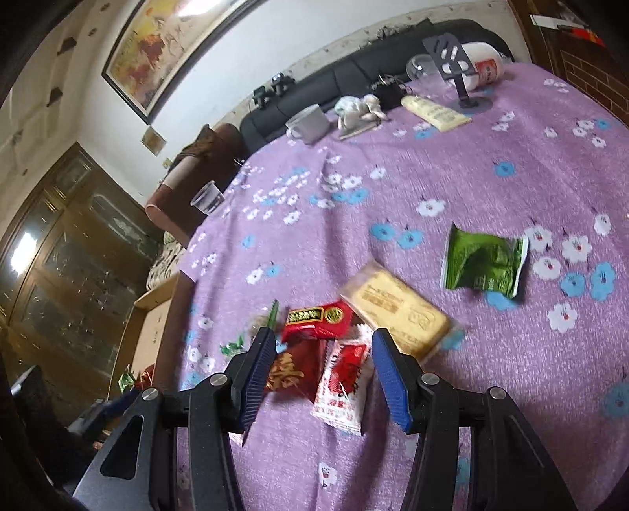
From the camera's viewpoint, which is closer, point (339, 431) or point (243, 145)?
point (339, 431)

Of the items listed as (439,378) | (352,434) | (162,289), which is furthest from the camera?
(162,289)

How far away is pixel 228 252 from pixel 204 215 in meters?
1.248

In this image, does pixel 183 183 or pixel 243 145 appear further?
pixel 243 145

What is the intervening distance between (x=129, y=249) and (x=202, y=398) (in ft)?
11.559

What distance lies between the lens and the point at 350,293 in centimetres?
17.9

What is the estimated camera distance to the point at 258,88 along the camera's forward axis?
1323 mm

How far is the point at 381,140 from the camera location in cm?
31.7

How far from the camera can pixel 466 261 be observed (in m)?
0.125

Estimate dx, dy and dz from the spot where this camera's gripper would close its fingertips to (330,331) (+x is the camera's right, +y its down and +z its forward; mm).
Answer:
(6, 8, 43)

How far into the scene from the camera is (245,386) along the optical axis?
7.3cm

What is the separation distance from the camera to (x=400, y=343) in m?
0.140

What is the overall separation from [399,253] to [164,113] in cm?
252.6

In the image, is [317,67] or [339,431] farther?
[317,67]

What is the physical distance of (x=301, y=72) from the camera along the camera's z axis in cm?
123.8

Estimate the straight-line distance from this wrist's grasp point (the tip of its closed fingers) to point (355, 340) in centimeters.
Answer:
4.3

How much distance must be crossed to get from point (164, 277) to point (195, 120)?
1474 mm

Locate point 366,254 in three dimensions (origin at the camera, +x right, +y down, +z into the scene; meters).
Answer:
(0.040, -0.014, 0.212)

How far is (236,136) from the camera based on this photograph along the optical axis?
163.2 cm

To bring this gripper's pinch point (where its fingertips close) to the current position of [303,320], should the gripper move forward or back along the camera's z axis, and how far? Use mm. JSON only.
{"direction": "forward", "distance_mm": 57}

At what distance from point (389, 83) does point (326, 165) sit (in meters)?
0.224

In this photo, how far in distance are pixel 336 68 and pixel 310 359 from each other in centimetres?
153.1

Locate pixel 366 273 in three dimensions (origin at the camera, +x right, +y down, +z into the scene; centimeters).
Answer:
(3.4, 0.2, 18.2)

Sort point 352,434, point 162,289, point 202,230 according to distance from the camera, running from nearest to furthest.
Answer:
point 352,434, point 162,289, point 202,230

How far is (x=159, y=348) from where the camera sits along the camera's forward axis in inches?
10.65

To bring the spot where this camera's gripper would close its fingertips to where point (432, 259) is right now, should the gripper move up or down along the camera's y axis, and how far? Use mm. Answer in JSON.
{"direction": "up", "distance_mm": 45}

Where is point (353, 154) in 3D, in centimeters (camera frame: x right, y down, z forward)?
(4.9, -17.4, 33.2)
